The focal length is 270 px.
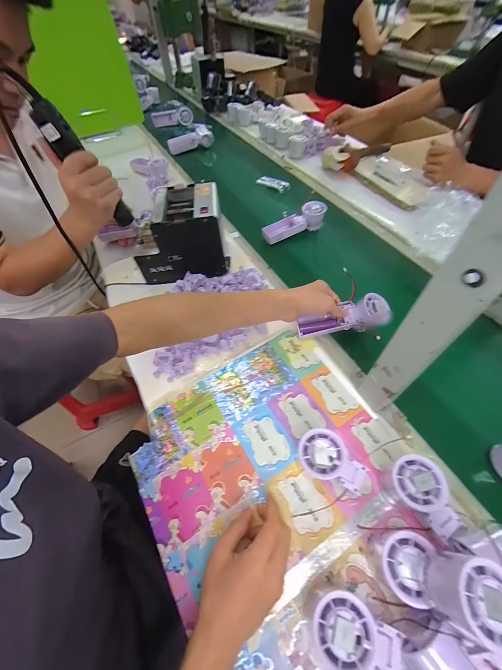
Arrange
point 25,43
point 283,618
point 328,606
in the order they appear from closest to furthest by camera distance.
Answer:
point 328,606 < point 283,618 < point 25,43

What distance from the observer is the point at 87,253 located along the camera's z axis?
2.654 feet

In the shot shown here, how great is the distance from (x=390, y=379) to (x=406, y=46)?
94.34 inches

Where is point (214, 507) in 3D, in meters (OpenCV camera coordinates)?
(-0.048, 0.227, 0.354)

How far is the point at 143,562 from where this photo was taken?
43.2 cm

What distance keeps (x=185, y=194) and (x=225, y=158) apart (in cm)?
68.7

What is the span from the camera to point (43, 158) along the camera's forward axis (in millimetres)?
688

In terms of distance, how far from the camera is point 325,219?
0.679 m

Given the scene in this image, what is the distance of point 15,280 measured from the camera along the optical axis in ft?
1.900

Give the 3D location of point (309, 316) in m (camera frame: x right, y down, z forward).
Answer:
(0.107, -0.033, 0.486)

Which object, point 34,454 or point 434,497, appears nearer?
point 34,454

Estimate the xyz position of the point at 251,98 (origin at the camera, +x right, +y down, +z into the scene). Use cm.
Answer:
(0.1, -103.2, 117.3)

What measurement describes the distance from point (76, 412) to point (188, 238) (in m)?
0.903

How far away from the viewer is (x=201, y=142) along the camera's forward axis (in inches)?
40.95

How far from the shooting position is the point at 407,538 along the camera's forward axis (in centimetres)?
28.6

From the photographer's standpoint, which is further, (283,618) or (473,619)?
(283,618)

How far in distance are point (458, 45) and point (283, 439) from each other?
2420 mm

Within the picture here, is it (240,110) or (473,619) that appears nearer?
(473,619)

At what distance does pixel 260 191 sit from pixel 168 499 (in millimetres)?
893

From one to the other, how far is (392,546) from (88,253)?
0.951 meters

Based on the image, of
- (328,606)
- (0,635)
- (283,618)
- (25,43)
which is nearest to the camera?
(0,635)

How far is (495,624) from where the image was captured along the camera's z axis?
210 millimetres

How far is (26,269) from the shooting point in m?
0.574
